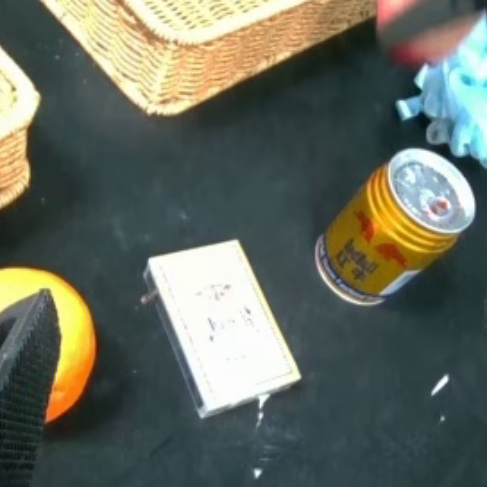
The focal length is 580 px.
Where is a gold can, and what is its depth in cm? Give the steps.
Location: (398, 226)
Endpoints: (332, 289), (455, 166)
Apparent size = sqrt((455 - 332)^2 + (289 - 166)^2) = 174 px
Actual size ≈ 10.8 cm
Distance = focal length * actual size / apparent size = 580 * 10.8 / 174 = 36.0 cm
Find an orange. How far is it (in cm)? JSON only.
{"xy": [8, 285], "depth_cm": 25.7}
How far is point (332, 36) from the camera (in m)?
0.51
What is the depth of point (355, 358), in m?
0.38
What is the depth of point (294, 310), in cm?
38.0
